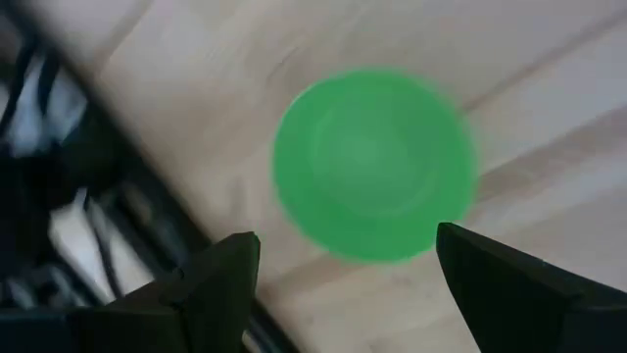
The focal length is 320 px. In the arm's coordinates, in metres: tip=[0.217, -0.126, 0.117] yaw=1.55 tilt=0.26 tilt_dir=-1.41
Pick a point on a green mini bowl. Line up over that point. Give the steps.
Green mini bowl: at (372, 161)
Where the gripper would land: (377, 136)
Error right in the image ≈ -0.002 m
Error up in the image ≈ -0.018 m
Image right, in the arm's axes = (cos(yaw), sin(yaw)) = (cos(1.55), sin(1.55)) = (0.021, 1.000)
Image up, in the arm's axes = (-sin(yaw), cos(yaw)) = (-1.000, 0.021)
Move = error right · image right + error up · image up = -0.002 · (0.021, 1.000) + (-0.018) · (-1.000, 0.021) = (0.018, -0.002) m
Goal = tip + move = (0.217, -0.126) + (0.018, -0.002) = (0.235, -0.128) m
Length of the move = √(0.018² + (-0.002)²) = 0.018 m
Lined up to begin with (within 0.02 m)? 0.018 < 0.02, so yes
